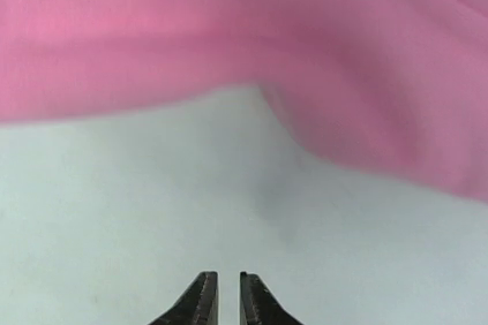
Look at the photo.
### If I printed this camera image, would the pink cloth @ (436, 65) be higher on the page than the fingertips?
Yes.

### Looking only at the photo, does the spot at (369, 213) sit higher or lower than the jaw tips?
Higher.

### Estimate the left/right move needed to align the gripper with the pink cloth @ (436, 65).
Right: 7.1 cm.

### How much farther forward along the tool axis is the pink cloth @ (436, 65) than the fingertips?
5.8 cm.

